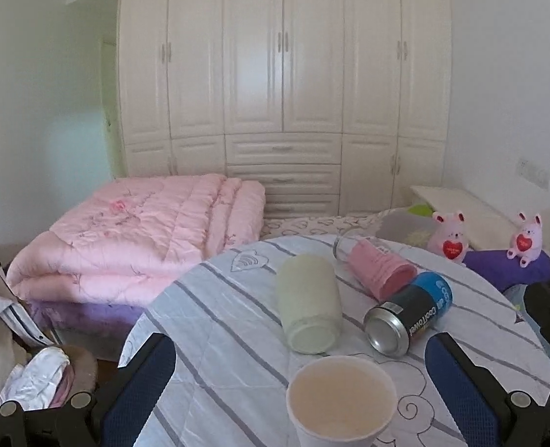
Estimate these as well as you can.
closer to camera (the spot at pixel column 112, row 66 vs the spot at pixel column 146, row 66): the spot at pixel column 146, row 66
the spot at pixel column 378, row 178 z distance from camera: 2.025m
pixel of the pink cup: column 379, row 265
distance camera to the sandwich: not in the image
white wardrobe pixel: column 281, row 47
